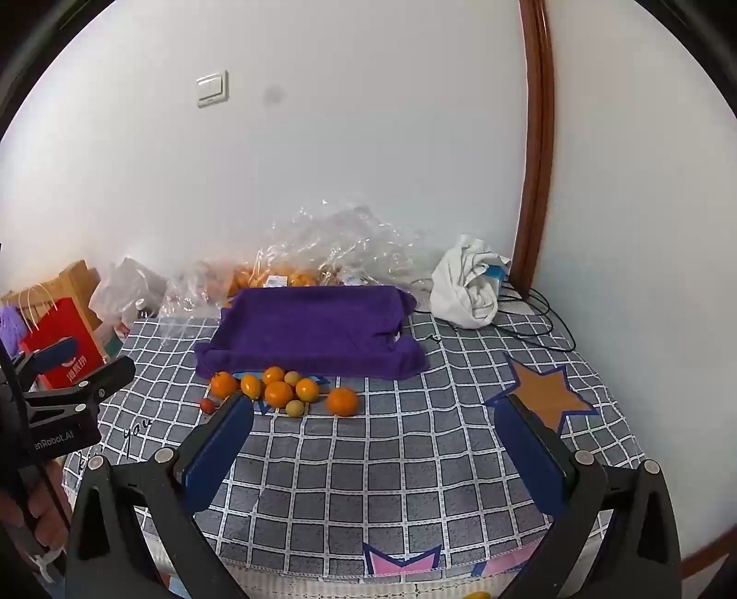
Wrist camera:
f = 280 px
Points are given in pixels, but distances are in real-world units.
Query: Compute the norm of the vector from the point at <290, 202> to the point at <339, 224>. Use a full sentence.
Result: In the real scene, the point at <290, 202> and the point at <339, 224> are separated by 13.4 centimetres, point to point.
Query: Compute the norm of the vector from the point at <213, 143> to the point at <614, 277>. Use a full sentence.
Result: In the real scene, the point at <213, 143> and the point at <614, 277> are separated by 91.6 centimetres, point to point.
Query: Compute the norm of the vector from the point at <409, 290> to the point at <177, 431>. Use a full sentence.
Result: In the real scene, the point at <409, 290> and the point at <177, 431> are separated by 52.8 centimetres, point to point.
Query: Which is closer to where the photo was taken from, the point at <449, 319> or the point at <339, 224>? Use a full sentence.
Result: For the point at <449, 319> versus the point at <339, 224>, closer to the camera is the point at <449, 319>.
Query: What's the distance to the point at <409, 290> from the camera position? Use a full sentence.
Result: The distance between the lens and the point at <409, 290> is 62.4 centimetres.
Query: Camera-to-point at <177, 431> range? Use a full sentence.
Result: The camera is separated from the point at <177, 431> by 30.9 centimetres.
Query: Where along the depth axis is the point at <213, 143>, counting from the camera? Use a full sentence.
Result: Measured from the camera, the point at <213, 143> is 51.5 centimetres away.
